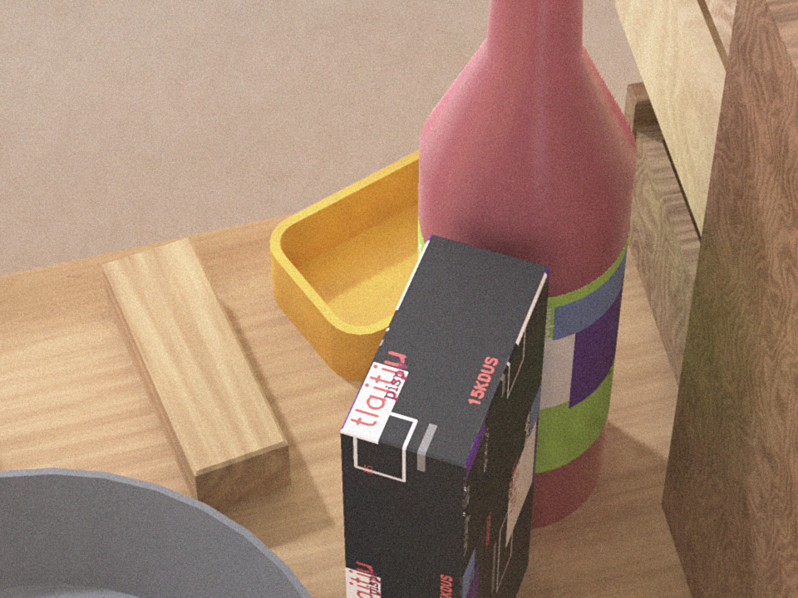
Find the true width of the block at (197,375). Give it in inches. Number only. 1.7
